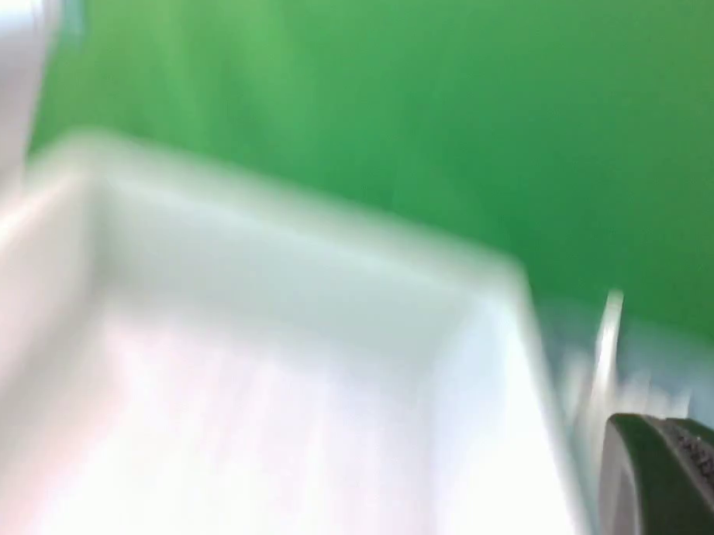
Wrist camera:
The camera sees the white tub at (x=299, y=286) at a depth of 62 centimetres.
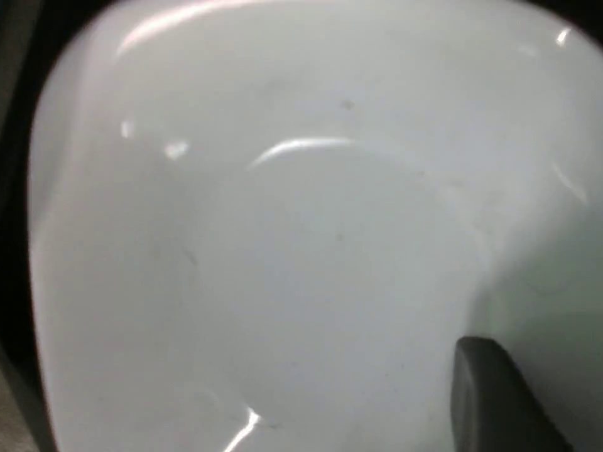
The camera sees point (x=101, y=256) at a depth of 14 centimetres.
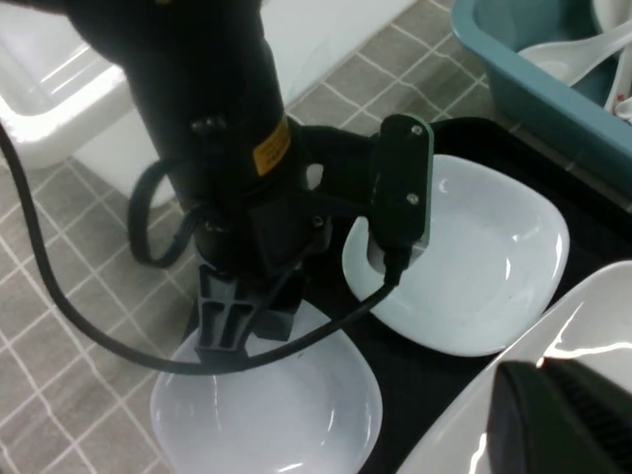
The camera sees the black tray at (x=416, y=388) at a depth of 36 centimetres.
